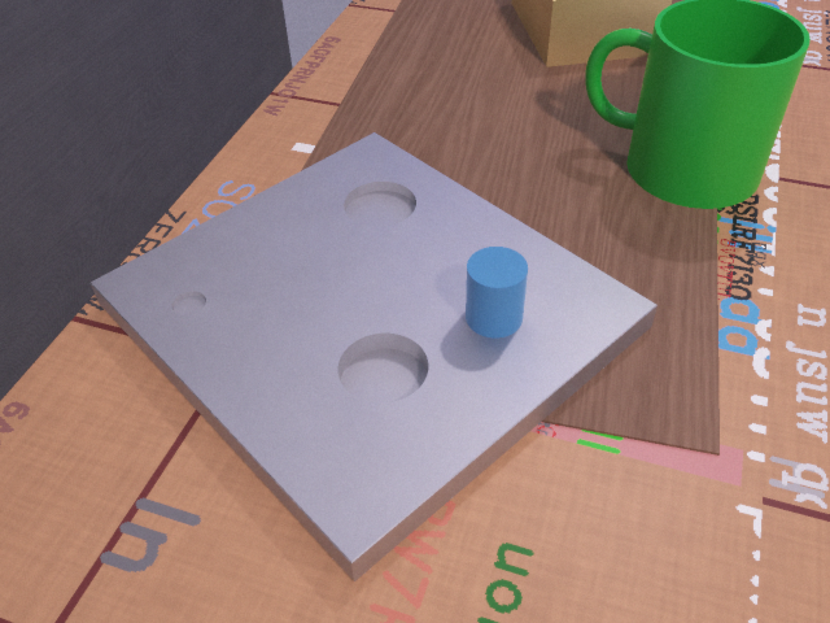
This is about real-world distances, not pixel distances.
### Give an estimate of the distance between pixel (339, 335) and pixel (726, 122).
About 24.1 centimetres

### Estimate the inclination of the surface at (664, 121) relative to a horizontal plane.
About 90 deg

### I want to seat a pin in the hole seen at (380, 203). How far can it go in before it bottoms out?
About 0.7 centimetres

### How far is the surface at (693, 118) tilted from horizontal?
About 90 deg

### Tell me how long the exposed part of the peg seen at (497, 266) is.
About 3.4 centimetres

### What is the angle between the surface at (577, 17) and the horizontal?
About 90 deg

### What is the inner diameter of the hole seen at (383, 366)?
About 4.3 centimetres

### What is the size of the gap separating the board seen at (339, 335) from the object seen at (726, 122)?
About 9.1 centimetres

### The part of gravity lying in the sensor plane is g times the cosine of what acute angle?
About 46 deg

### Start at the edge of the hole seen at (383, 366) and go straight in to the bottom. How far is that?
About 1.2 centimetres

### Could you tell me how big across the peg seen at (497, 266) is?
About 2.9 centimetres

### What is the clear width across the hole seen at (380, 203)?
About 4.2 centimetres

